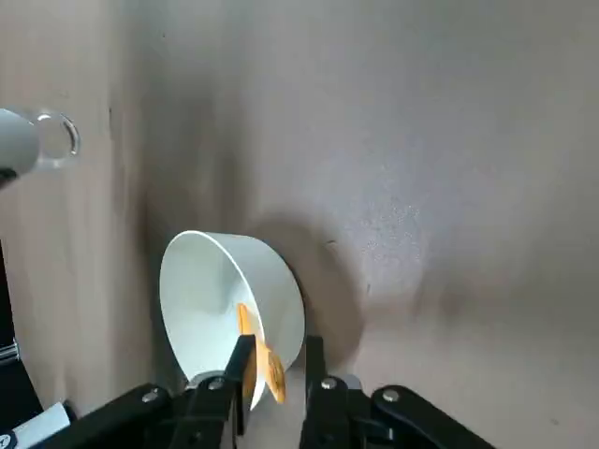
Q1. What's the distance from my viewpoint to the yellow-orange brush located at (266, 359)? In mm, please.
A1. 163 millimeters.

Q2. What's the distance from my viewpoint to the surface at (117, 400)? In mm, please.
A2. 101 millimeters.

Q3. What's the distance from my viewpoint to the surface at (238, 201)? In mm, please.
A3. 260 millimeters.

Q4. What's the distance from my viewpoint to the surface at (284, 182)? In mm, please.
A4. 226 millimeters.

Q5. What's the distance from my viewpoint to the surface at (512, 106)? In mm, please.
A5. 136 millimeters.

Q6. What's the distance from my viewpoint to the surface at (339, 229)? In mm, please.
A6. 202 millimeters.

